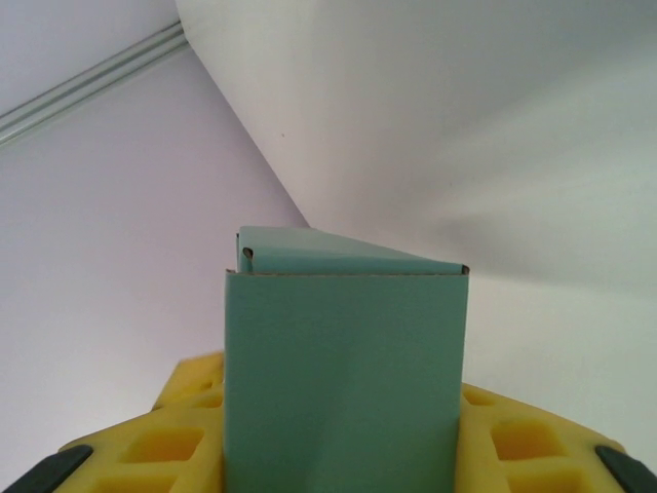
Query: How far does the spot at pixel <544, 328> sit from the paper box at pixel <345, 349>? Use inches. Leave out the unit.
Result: 8.2
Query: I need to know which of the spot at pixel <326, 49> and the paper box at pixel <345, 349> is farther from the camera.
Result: spot at pixel <326, 49>
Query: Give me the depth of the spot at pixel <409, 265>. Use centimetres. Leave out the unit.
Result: 6.6
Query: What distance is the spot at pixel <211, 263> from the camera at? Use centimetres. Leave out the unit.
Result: 76.9
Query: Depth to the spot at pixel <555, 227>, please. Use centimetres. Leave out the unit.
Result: 17.4
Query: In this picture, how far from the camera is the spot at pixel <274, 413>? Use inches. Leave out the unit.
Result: 2.5
